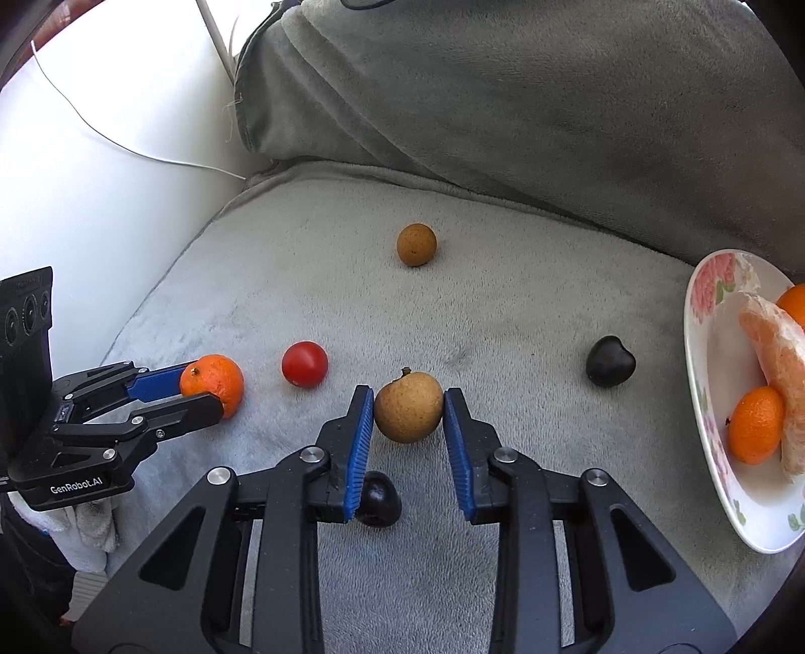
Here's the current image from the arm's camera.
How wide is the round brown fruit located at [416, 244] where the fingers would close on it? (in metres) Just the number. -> 0.026
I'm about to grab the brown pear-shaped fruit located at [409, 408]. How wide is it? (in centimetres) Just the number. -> 2.9
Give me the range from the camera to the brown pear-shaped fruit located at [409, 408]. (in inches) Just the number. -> 4.3
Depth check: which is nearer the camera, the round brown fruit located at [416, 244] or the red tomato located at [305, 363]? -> red tomato
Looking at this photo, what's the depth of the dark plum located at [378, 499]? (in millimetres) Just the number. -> 102
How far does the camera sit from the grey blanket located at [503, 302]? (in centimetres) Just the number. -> 16.4
